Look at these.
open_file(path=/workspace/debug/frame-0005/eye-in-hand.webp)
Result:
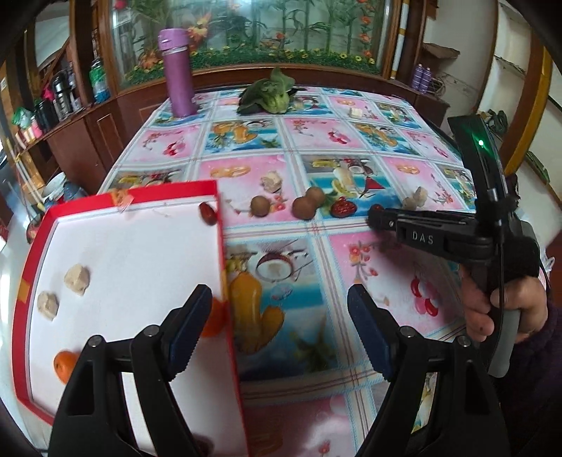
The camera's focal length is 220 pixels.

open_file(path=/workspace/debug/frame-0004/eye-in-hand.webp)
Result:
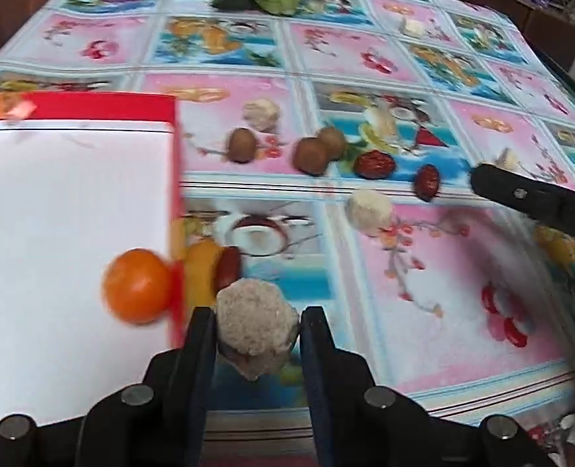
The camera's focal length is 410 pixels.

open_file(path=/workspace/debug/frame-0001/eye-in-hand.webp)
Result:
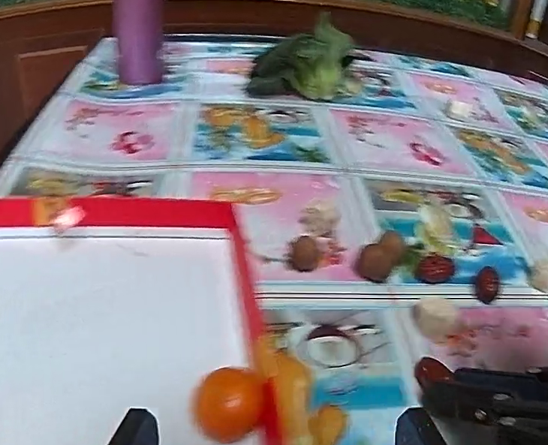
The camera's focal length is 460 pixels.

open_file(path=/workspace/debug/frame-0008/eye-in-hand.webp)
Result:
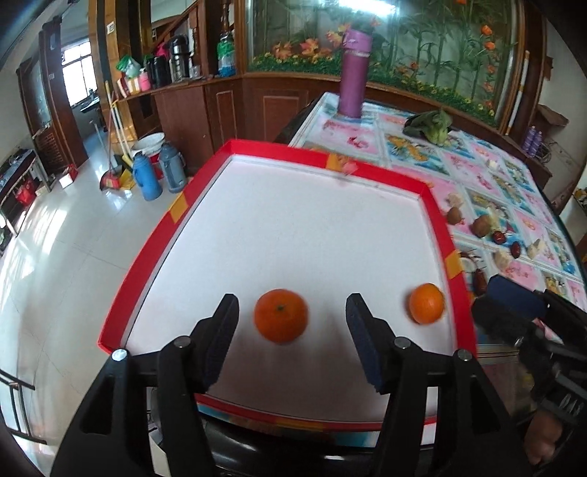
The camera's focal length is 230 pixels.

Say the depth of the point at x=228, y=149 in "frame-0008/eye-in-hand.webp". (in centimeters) 25.9 centimeters
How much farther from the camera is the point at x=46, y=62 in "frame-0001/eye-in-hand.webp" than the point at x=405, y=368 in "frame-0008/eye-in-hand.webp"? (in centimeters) 119.1 centimeters
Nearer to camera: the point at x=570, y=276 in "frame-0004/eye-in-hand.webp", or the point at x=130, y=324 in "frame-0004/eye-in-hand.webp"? the point at x=130, y=324 in "frame-0004/eye-in-hand.webp"
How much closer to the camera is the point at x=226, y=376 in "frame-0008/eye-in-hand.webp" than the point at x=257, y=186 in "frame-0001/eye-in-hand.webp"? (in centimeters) 25.1 centimeters
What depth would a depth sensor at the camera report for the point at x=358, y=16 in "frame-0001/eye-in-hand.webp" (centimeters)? 131.1 centimeters
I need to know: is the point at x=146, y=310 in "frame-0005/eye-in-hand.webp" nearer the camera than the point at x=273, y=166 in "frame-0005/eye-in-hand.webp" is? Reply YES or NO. YES
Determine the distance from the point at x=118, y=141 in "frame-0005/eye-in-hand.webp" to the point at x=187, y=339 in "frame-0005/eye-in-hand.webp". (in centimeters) 155.5 centimeters
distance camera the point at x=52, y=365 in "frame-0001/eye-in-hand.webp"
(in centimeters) 21.0 centimeters
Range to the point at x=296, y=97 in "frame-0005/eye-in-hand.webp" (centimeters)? 48.2 centimeters
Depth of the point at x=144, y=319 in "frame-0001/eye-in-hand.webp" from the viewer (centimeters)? 24.6 centimeters
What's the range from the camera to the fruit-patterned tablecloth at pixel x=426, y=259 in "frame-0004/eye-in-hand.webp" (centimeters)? 23.8 centimeters
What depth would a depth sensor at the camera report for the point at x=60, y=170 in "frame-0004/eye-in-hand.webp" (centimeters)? 22.5 centimeters
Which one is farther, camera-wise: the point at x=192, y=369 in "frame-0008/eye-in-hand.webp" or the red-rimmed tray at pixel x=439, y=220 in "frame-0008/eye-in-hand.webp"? the red-rimmed tray at pixel x=439, y=220 in "frame-0008/eye-in-hand.webp"
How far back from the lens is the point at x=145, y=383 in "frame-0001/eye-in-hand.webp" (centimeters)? 21.3 centimeters
